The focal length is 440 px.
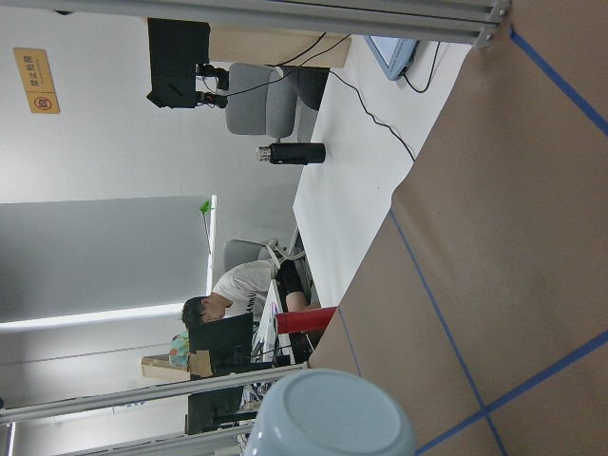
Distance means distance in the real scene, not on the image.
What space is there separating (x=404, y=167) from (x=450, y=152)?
334 millimetres

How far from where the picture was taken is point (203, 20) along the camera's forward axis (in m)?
0.472

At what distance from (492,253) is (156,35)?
37.66 inches

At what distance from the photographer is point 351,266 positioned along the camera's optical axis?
4.386ft

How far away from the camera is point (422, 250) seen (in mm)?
781

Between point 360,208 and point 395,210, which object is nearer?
point 395,210

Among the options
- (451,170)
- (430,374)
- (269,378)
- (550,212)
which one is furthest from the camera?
(269,378)

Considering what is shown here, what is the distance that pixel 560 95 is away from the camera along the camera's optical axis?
0.496m

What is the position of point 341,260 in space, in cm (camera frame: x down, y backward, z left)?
(11.0, -140.8, -11.7)

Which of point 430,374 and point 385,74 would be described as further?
point 385,74

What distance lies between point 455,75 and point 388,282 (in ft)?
1.395

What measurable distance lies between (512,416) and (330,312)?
2.667ft

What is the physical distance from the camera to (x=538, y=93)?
0.524 meters

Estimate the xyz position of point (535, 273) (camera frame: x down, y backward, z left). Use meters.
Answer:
(0.058, -0.546, -0.286)

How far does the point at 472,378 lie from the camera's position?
26.49 inches

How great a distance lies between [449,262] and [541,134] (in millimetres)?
255

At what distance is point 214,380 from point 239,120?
1.738 meters

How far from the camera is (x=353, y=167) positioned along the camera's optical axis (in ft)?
4.212

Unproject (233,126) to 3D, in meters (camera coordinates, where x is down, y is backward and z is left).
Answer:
(-0.612, -2.696, 0.441)

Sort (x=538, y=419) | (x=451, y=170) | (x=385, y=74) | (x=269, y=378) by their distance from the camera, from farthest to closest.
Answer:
(x=269, y=378) → (x=385, y=74) → (x=451, y=170) → (x=538, y=419)

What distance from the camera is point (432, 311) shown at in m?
0.765

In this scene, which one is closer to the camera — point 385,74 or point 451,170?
point 451,170

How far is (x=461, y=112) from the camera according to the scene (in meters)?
0.659
